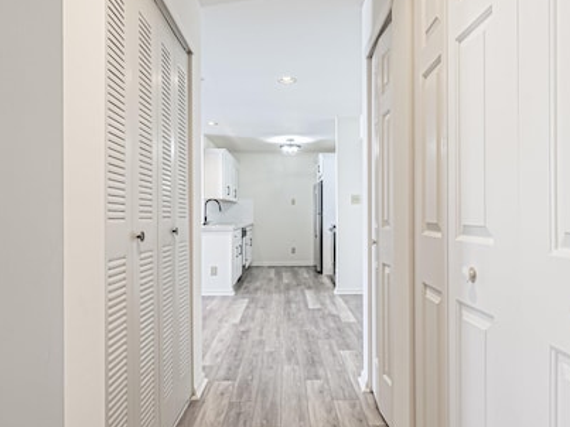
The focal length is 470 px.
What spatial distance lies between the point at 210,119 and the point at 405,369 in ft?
16.7

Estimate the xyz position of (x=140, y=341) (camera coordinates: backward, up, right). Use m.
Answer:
(-1.78, -0.48, -0.54)

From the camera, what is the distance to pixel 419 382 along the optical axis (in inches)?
68.9

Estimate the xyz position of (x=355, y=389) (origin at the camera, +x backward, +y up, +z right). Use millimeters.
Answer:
(-2852, -1073, 433)

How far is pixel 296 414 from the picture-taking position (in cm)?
248

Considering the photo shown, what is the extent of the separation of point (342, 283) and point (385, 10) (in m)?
4.64

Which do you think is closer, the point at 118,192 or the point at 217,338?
the point at 118,192

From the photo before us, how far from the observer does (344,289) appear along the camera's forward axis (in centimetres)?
639

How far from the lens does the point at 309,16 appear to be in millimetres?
3087

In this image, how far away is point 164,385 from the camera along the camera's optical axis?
2095mm

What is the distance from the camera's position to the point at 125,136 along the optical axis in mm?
1613

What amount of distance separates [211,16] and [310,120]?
348cm

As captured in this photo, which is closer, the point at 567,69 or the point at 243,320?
the point at 567,69

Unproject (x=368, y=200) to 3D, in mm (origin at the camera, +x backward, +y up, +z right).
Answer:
(-2835, 82, 509)

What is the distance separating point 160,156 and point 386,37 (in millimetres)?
1240

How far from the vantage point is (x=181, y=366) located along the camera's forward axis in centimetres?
245

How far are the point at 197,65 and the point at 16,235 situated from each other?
1.95m

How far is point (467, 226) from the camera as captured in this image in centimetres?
128

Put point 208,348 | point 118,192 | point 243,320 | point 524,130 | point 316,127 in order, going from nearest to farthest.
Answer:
point 524,130, point 118,192, point 208,348, point 243,320, point 316,127

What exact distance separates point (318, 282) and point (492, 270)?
21.3 feet

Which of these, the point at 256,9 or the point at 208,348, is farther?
the point at 208,348

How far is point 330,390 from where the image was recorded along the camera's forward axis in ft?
9.29

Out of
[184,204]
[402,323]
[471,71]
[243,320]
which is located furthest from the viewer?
[243,320]
